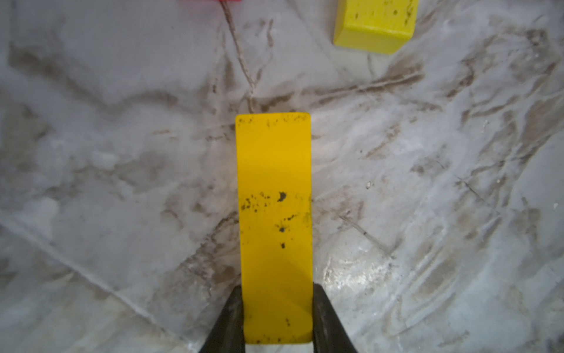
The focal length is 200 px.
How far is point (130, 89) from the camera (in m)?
0.086
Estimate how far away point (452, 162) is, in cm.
9.9
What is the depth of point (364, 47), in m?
0.089
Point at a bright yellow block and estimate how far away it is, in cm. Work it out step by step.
Pixel: (273, 136)
Edges: (240, 230), (311, 227)
Span in pixels = √((311 - 240)² + (230 - 227)²) = 71 px
Actual span ≈ 2.9 cm
Distance = focal length × actual span / span in pixels = 200 × 2.9 / 71 = 8.2 cm
